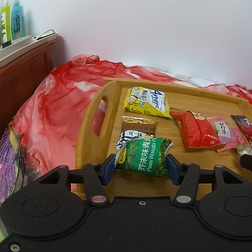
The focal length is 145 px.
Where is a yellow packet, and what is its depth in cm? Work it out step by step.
Location: (147, 101)
Endpoints: (125, 97), (168, 105)
Span in the image = sqrt((168 - 125)^2 + (105 - 97)^2) = 44 px
True span ≈ 7.8 cm
Depth = focal length * true span / span in the image = 145 * 7.8 / 44 = 25.7 cm
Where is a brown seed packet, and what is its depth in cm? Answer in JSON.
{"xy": [138, 126], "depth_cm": 20.3}
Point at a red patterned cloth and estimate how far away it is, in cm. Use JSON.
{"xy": [55, 100], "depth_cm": 27.2}
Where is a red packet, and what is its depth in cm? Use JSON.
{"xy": [193, 132], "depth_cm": 18.3}
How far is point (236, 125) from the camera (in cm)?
25.6
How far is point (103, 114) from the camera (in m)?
0.242
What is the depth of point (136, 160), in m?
0.142
